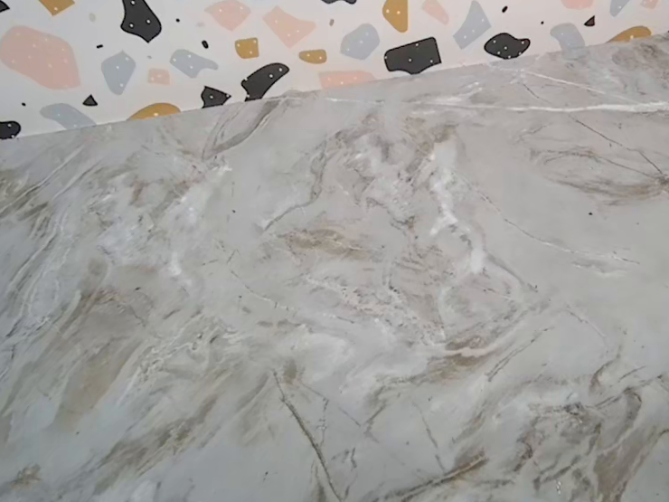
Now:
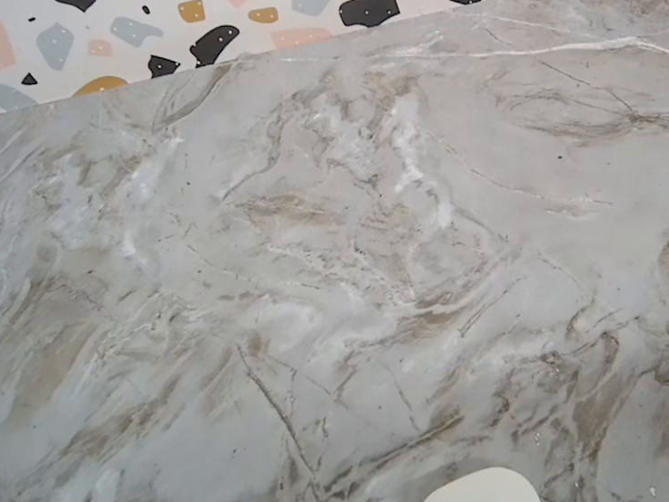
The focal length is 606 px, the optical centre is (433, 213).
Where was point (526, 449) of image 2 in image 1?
[547, 496]
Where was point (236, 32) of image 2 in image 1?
[286, 70]
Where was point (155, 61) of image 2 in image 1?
[207, 92]
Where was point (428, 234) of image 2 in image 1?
[461, 278]
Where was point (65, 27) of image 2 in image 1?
[129, 55]
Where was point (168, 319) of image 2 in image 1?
[209, 340]
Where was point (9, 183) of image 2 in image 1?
[65, 197]
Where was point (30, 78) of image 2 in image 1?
[91, 99]
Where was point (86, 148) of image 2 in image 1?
[139, 170]
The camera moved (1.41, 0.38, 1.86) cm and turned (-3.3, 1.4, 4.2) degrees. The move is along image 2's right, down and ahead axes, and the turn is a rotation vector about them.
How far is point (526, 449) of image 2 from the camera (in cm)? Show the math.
Match in image 1: (547, 496)
Lens distortion: small, but non-square pixels can throw off triangulation
Depth ≈ 31.2 cm
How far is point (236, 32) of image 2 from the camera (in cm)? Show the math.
Match in image 1: (286, 70)
Lens distortion: small, but non-square pixels can throw off triangulation
Depth ≈ 56.3 cm
